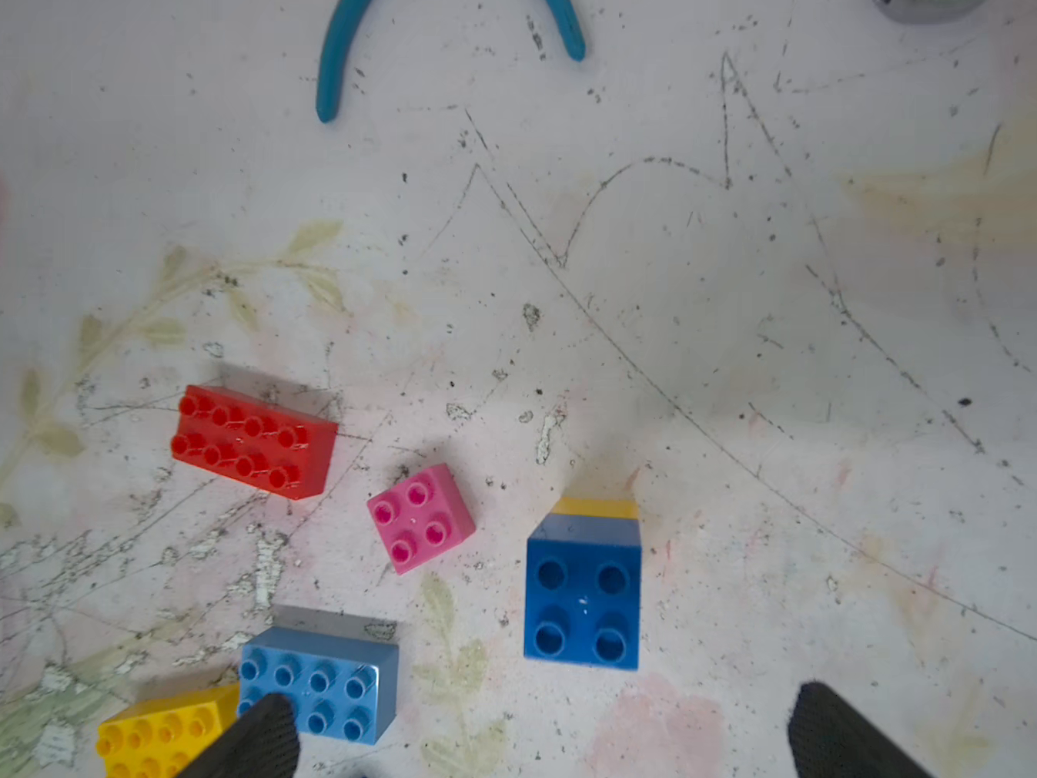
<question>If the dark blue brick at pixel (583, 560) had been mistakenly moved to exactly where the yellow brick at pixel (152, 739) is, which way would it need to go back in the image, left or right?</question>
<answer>right</answer>
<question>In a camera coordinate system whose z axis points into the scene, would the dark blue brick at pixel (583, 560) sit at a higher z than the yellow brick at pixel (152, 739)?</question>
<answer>no</answer>
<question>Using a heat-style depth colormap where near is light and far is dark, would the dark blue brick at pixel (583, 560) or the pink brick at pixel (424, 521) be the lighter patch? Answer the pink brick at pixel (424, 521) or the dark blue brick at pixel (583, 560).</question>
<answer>the dark blue brick</answer>
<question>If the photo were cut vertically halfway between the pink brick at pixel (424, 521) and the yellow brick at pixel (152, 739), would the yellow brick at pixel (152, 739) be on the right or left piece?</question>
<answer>left</answer>
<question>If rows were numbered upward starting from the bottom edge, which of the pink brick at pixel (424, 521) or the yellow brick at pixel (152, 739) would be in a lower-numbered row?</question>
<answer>the yellow brick</answer>
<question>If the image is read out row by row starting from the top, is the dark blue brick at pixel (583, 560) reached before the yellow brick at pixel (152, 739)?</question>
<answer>yes</answer>
